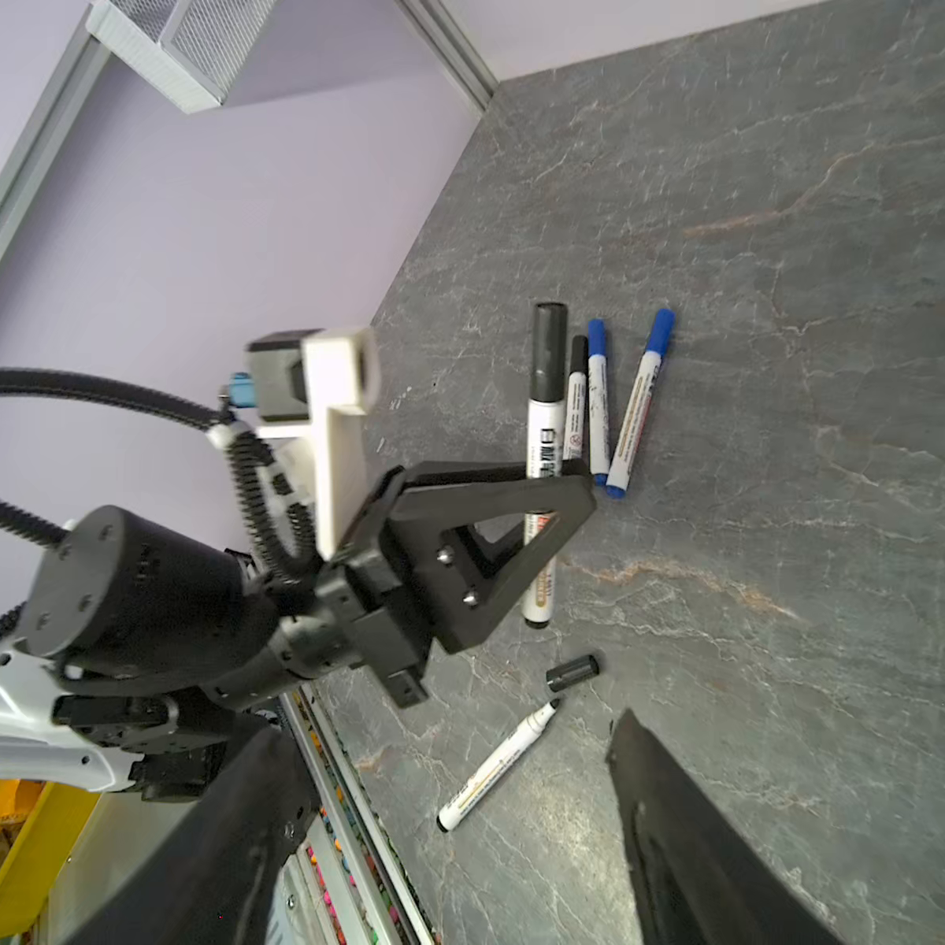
If fog creeps into the image from the top edge, which of the black cap at pixel <550, 316> or the white pen at pixel <535, 723> is swallowed first? Answer in JSON.

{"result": "the black cap"}

With only the camera's flash as light, would the white pen at pixel <535, 723> receive less flash light than the black cap at pixel <550, 316>? Answer in JSON.

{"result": "yes"}

With focus locked on the white pen at pixel <535, 723>, does the black cap at pixel <550, 316> sit behind the focus or in front of the focus? Answer in JSON.

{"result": "in front of the focus"}

